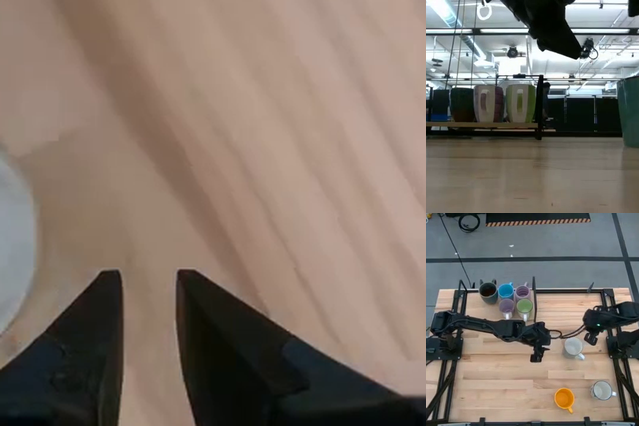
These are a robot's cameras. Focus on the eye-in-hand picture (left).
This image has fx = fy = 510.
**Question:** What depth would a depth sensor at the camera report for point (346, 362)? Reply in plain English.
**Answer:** Roughly 32 cm from the viewpoint.

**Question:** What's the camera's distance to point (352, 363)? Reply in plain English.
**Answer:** 32 cm, roughly.

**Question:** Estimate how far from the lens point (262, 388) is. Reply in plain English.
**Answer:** Looks like 7 cm.

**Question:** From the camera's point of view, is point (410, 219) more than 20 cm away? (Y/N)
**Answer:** Y

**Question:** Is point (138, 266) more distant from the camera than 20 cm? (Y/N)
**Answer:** Y

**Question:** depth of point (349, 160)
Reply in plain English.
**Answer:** It's about 33 cm away.

